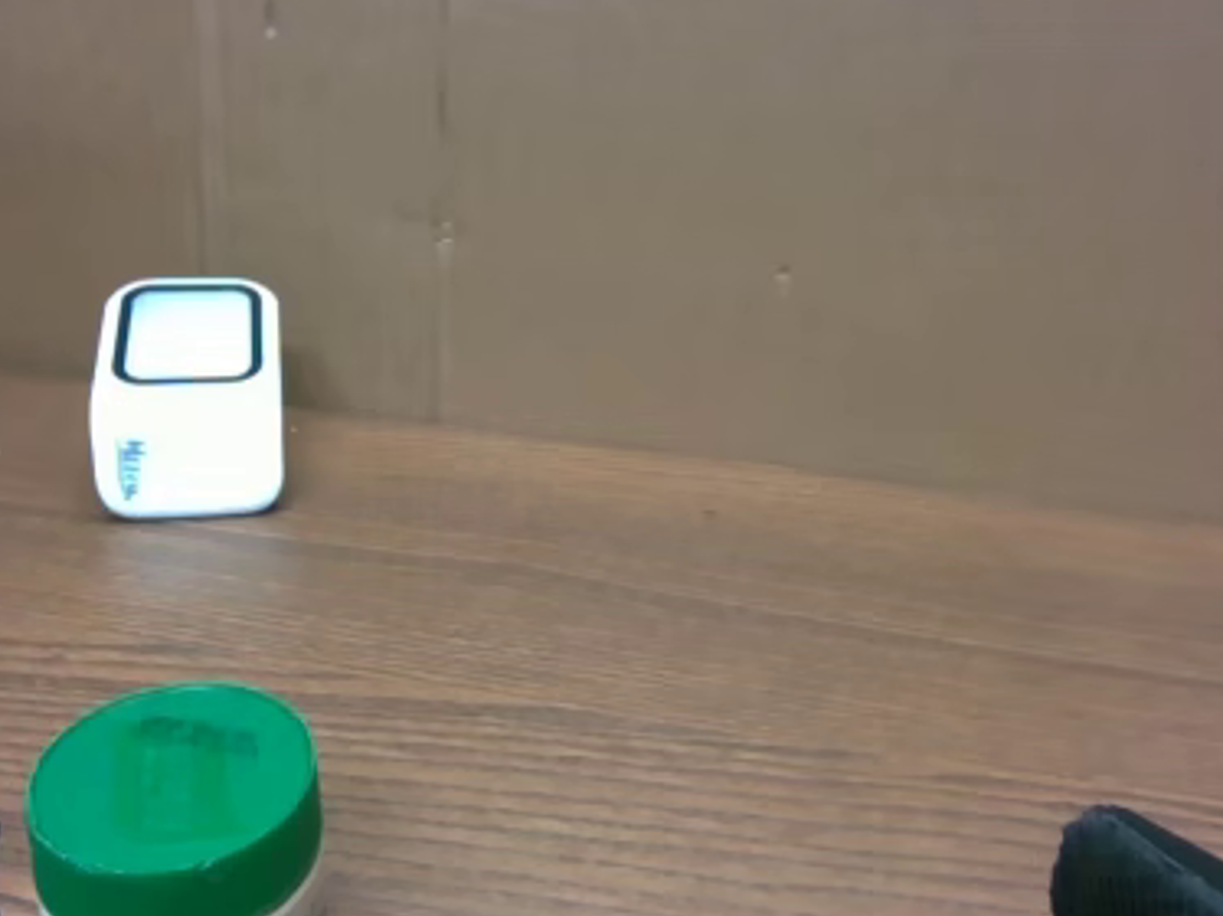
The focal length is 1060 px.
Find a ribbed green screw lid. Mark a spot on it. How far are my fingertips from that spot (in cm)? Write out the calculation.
Where the fingertips would meet: pixel (547, 856), depth: about 9.5 cm
Ribbed green screw lid: pixel (178, 780), depth: about 24.7 cm
Ahead = object depth - fingertip depth = 24.7 - 9.5 = 15.2 cm
Right of the fingertips: about -8.7 cm
Down from the fingertips: about 3.8 cm
Straight-line distance = sqrt(ahead^2 + right^2 + down^2) = sqrt(15.2^2 + (-8.7)^2 + 3.8^2) = 17.9 cm
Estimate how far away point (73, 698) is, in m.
0.400
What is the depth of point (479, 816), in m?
0.358
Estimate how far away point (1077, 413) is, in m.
0.587
